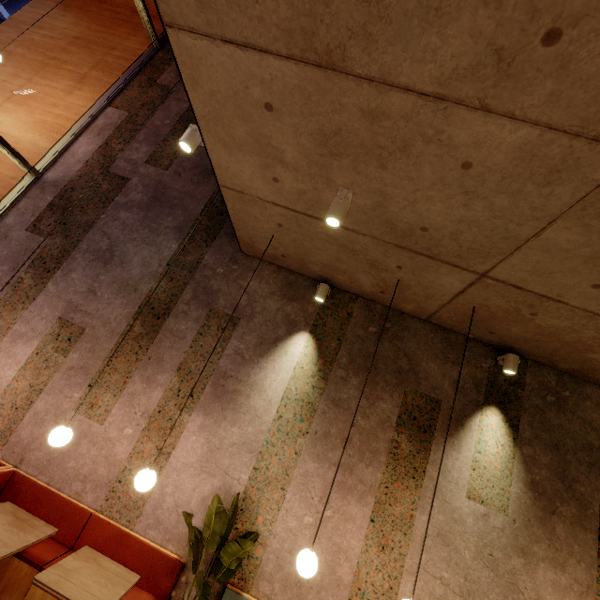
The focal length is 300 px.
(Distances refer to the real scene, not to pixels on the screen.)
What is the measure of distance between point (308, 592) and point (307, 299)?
136 inches

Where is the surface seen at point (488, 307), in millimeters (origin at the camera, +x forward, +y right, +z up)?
(3480, 2192, -92)

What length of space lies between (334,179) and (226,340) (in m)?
2.70

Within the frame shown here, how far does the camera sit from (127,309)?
4.47 meters

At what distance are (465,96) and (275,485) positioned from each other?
13.5 ft

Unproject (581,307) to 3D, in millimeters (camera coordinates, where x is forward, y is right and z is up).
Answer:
(2859, 2685, -67)

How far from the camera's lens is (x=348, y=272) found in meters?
4.04

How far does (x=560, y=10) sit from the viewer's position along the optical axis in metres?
1.29

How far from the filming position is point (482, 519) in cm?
353

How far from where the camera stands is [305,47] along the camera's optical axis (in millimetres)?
1813

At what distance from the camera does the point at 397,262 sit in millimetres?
3385

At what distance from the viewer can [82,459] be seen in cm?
375

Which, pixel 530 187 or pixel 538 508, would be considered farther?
pixel 538 508

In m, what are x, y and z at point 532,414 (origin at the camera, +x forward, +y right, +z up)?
(3.96, 3.06, -1.51)

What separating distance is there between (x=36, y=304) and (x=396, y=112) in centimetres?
540

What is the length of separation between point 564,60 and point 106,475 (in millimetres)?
5401

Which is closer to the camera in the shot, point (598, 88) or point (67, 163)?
point (598, 88)

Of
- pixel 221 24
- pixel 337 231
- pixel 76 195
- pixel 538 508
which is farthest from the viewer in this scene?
pixel 76 195

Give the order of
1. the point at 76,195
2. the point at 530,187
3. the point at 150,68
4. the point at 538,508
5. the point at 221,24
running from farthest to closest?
the point at 150,68 → the point at 76,195 → the point at 538,508 → the point at 530,187 → the point at 221,24

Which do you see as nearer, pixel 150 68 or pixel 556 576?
pixel 556 576

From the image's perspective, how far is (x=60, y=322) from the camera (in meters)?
4.40

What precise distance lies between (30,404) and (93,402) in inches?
32.5

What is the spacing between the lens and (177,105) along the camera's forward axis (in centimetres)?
608
